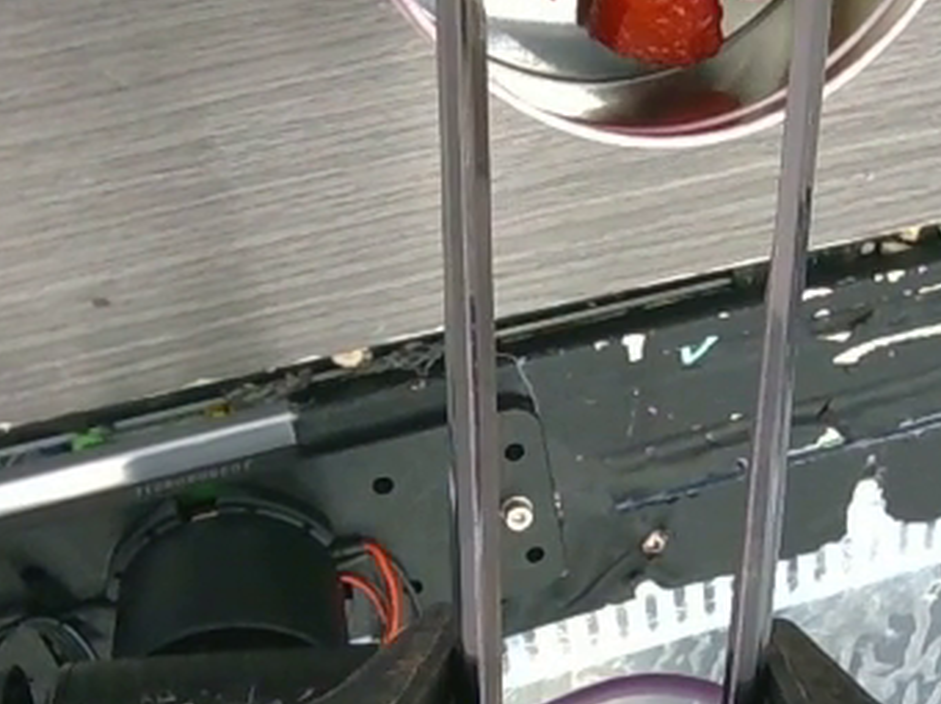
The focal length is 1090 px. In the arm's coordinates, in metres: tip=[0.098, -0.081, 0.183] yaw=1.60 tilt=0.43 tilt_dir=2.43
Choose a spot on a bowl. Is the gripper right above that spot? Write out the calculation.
Bowl: at (542, 84)
Going straight down, the gripper lands at: (417, 230)
Offset right in the image ≈ 0.023 m
Offset up in the image ≈ 0.046 m
Image right, in the arm's axes = (cos(yaw), sin(yaw)) = (cos(1.60), sin(1.60)) = (-0.029, 1.000)
Image up, in the arm's axes = (-sin(yaw), cos(yaw)) = (-1.000, -0.029)
Move = offset right × image right + offset up × image up = 0.023 × (-0.029, 1.000) + 0.046 × (-1.000, -0.029) = (-0.047, 0.022) m
New position = tip + move = (0.098, -0.081) + (-0.047, 0.022) = (0.051, -0.059) m
Length of the move = √((-0.047)² + 0.022²) = 0.052 m
Lined up (within 0.02 m)? 0.052 ≥ 0.02, so no
